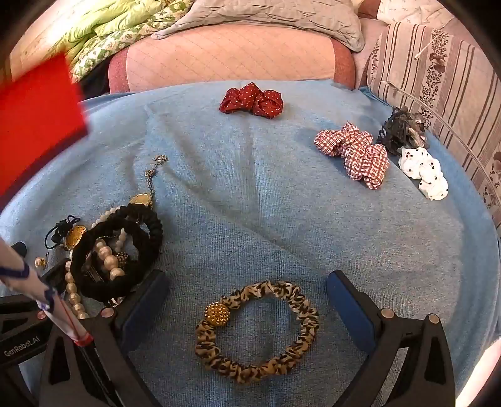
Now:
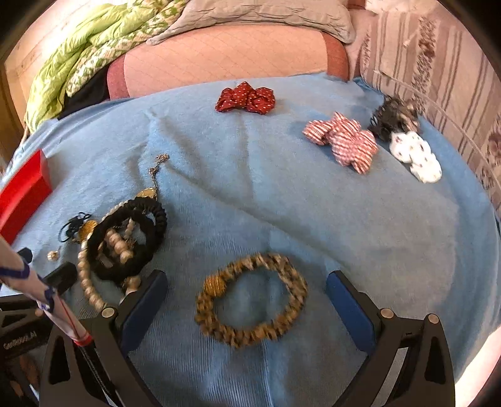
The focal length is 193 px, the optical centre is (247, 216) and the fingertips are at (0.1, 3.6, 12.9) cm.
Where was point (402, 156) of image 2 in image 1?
[411, 173]
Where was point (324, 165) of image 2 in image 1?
[334, 178]
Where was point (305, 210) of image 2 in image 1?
[314, 228]
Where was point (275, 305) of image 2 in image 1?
[285, 338]
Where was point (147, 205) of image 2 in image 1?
[141, 214]
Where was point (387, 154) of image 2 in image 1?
[396, 169]
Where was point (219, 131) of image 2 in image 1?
[222, 134]
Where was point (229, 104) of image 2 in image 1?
[235, 105]
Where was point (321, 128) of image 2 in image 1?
[333, 138]
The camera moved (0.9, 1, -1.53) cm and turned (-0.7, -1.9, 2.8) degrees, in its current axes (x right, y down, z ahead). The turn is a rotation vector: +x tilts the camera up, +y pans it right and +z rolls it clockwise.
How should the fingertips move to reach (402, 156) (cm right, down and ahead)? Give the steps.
Same point in image 1: (411, 173)
Lens distortion: too large to triangulate
Depth by eye ≈ 17.5 cm
Right of the camera ≈ 19.5 cm
Down from the camera ≈ -7.5 cm
From the fingertips = (right, down, depth) - fingertips = (19.5, -7.5, 17.5) - (0.1, 3.6, 12.9) = (19.4, -11.1, 4.6) cm
Between the fingers? no
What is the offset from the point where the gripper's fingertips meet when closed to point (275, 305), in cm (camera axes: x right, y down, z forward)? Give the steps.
Same point in image 1: (285, 338)
Lens distortion: too large to triangulate
Depth by eye ≈ 10.5 cm
Right of the camera ≈ 1.7 cm
Down from the camera ≈ 5.3 cm
From the fingertips = (right, down, depth) - fingertips = (1.7, 5.3, 10.5) - (0.1, 3.6, 12.9) = (1.6, 1.7, -2.4) cm
Between the fingers? maybe
